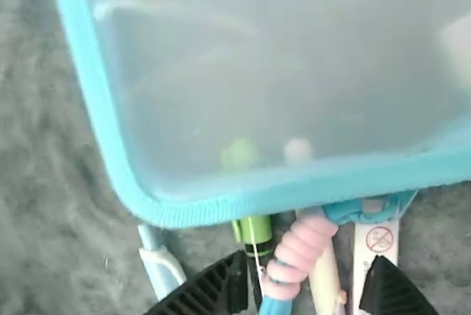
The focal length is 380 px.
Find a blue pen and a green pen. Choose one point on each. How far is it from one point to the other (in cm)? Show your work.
Blue pen: pixel (164, 262), depth ≈ 16.6 cm
Green pen: pixel (252, 230), depth ≈ 15.4 cm
Offset in the image plane ≈ 4.1 cm
Depth offset = 16.6 - 15.4 = 1.2 cm
Straight-line distance = √(offset in the image plane² + depth offset²) = √(4.1² + 1.2²) = 4.3 cm
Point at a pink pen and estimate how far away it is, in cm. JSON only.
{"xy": [296, 242], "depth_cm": 15.2}
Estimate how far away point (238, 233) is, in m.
0.16
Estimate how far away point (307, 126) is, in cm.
14.5
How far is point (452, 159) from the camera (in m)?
0.13
